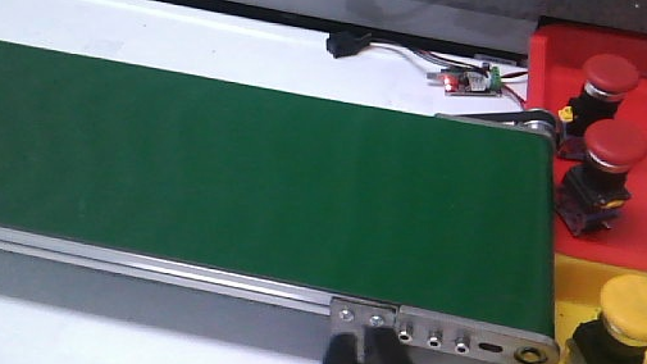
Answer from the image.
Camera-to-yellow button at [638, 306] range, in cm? about 30.7 cm
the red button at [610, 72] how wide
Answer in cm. about 3.5 cm
